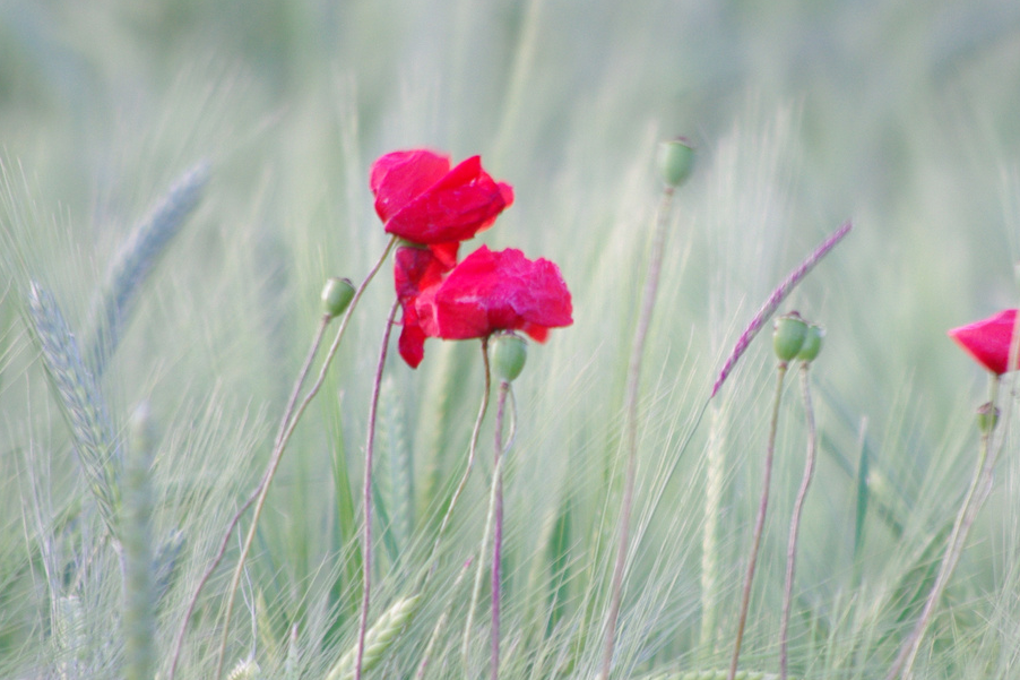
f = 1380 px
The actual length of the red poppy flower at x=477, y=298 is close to 7.3 cm.
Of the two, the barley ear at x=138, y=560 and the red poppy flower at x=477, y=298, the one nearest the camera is the barley ear.
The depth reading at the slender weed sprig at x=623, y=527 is 56.8 cm.
